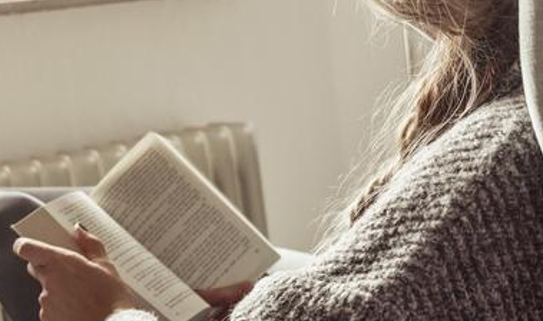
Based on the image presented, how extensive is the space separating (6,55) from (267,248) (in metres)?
0.72

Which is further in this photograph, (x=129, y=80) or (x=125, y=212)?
(x=129, y=80)

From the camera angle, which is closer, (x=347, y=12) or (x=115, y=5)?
(x=115, y=5)

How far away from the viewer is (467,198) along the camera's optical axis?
59 cm

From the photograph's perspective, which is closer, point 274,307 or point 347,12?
point 274,307

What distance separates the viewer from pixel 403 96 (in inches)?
34.2

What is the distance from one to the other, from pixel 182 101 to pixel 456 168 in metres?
1.31

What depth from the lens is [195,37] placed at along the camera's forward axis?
1893 mm

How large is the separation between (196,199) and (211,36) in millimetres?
852

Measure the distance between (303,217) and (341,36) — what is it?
376 millimetres

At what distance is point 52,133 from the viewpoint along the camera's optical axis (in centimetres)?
171

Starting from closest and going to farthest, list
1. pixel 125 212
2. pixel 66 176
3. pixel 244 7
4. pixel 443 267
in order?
1. pixel 443 267
2. pixel 125 212
3. pixel 66 176
4. pixel 244 7

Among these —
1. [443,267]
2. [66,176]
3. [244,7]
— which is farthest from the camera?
[244,7]

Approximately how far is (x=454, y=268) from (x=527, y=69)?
0.12 metres

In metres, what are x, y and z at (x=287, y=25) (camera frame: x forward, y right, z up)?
(2.03, 0.03, 0.27)

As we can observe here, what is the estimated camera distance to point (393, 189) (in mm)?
627

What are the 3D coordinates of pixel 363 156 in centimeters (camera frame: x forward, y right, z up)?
(216, 19, 1)

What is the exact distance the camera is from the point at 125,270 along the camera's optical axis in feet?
3.33

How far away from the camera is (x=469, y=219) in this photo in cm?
59

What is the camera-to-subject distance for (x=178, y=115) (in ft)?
6.15

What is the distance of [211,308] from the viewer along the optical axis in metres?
1.07

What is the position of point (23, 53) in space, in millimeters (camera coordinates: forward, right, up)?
(1663, -405, 174)

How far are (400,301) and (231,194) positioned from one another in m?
1.22
